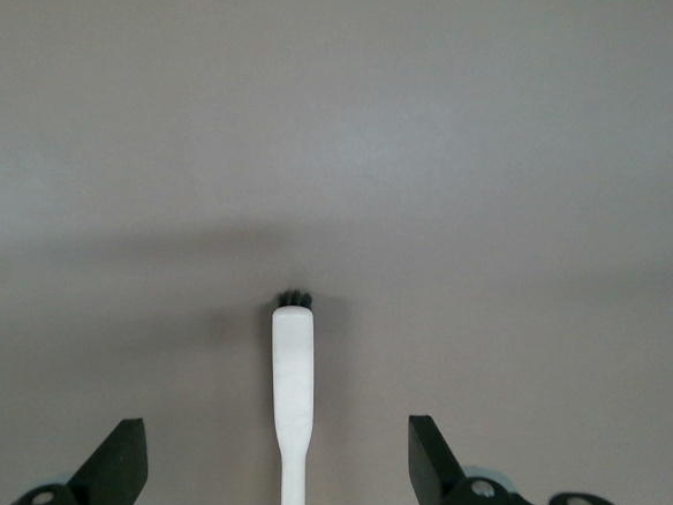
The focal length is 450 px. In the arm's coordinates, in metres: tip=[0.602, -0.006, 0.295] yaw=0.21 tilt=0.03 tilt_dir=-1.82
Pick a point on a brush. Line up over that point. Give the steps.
Brush: pixel (293, 317)
Spot straight below the gripper: (297, 279)
Gap right in the image ≈ -0.002 m
Gap up in the image ≈ -0.026 m
Image right, in the arm's axes = (cos(yaw), sin(yaw)) = (cos(0.21), sin(0.21)) = (0.978, 0.208)
Image up, in the arm's axes = (-sin(yaw), cos(yaw)) = (-0.208, 0.978)
Move = gap right * image right + gap up * image up = -0.002 * (0.978, 0.208) + (-0.026) * (-0.208, 0.978) = (0.003, -0.026) m
Target = tip + move = (0.602, -0.006) + (0.003, -0.026) = (0.605, -0.032) m
Length of the move = sqrt(0.003^2 + (-0.026)^2) = 0.026 m
Lined up before moving (within 0.02 m)? 0.026 >= 0.02, so no
